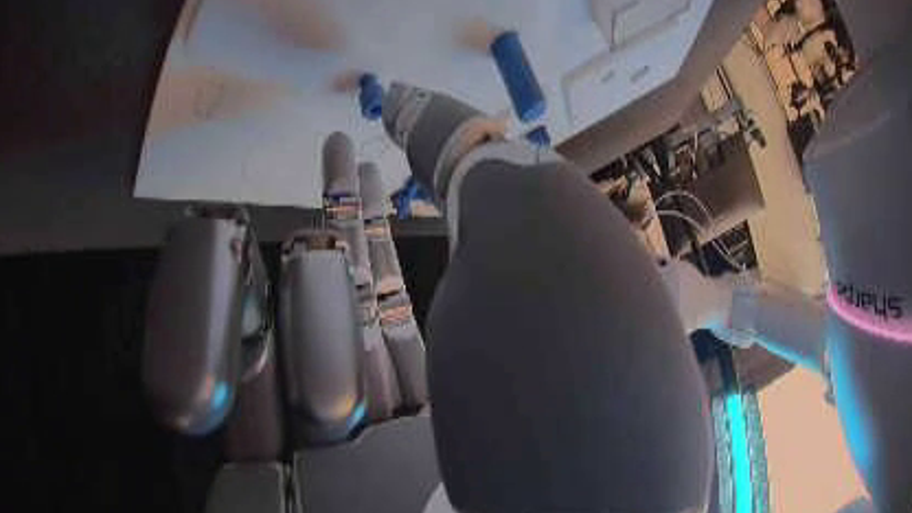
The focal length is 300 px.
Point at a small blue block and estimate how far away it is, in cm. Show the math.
Position in the image: (529, 104)
Edge pixels: (502, 34), (536, 119)
Apparent span = √((536 - 502)² + (119 - 34)²) = 92 px
True span ≈ 4.1 cm
Depth = focal length × true span / apparent span = 300 × 4.1 / 92 = 13.4 cm
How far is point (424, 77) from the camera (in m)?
0.164
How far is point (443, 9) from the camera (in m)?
0.124
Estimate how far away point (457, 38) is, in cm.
14.4
